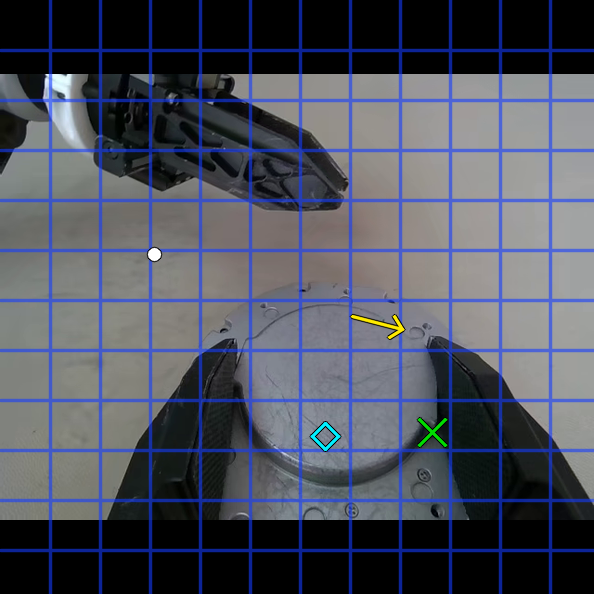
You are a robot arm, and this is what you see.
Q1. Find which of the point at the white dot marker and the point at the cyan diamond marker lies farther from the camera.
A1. point at the white dot marker

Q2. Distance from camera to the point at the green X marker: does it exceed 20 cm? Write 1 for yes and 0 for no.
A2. 0

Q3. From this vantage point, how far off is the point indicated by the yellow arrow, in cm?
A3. 11.0

